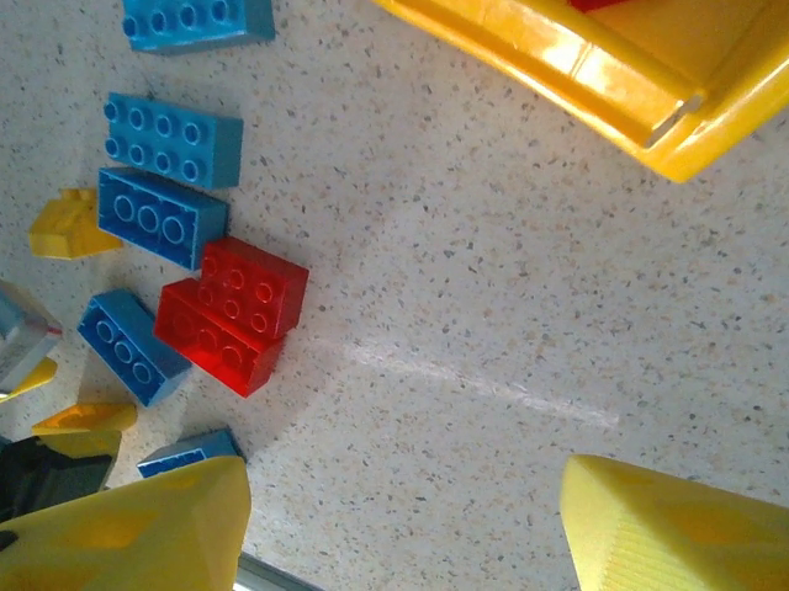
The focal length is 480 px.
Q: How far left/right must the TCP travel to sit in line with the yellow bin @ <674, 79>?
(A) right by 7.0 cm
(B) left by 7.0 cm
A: (A)
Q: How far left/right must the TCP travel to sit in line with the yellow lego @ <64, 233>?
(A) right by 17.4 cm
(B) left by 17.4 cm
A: (B)
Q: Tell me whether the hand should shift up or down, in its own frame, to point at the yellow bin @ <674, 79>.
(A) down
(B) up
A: (B)
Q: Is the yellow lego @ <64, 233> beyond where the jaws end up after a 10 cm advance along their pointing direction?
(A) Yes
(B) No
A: (A)
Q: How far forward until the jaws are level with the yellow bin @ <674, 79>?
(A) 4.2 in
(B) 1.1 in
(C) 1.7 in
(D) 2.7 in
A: (D)
